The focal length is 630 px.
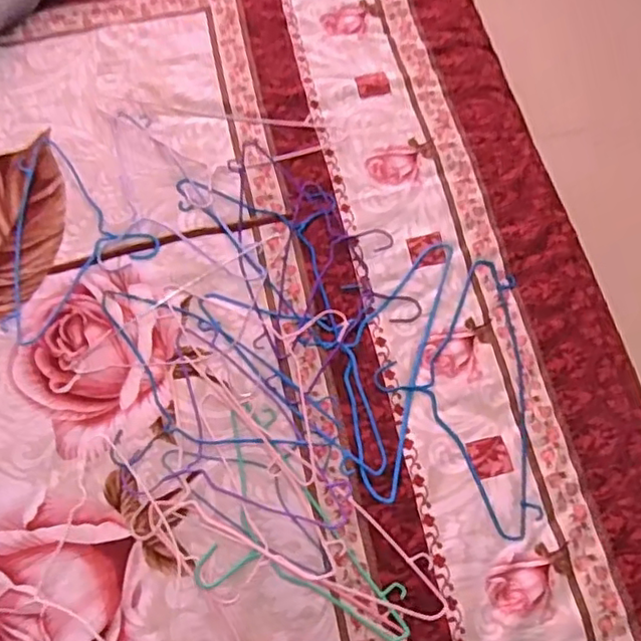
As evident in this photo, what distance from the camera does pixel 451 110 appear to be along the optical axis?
46.37 inches

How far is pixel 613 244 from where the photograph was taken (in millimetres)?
1888

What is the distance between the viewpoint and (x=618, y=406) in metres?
0.964

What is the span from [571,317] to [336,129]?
0.513 meters

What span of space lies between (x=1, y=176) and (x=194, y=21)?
1.549ft

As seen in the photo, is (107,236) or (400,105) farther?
(400,105)

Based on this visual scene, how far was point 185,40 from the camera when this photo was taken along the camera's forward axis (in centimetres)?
120.9

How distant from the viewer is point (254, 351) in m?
0.963

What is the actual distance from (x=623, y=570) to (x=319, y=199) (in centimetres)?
71.2

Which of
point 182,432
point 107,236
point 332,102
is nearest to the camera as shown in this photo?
point 182,432

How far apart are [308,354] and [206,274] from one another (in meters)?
0.217

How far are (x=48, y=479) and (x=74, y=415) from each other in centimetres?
9.9

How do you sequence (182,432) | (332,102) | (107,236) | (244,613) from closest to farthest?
(244,613) < (182,432) < (107,236) < (332,102)

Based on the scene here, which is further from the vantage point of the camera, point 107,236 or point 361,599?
point 107,236

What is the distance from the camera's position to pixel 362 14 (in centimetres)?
127.5

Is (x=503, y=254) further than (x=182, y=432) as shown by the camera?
Yes

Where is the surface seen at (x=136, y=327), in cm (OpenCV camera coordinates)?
(-29.2, 1.2, 97.4)

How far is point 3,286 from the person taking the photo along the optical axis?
3.222 ft

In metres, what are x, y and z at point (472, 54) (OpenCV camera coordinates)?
(0.282, -0.494, 1.233)

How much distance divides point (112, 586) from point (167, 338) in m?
0.371

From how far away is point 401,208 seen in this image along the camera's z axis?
1080 millimetres

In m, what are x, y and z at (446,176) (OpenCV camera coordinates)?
(0.214, -0.244, 1.109)

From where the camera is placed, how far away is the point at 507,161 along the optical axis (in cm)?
114.2
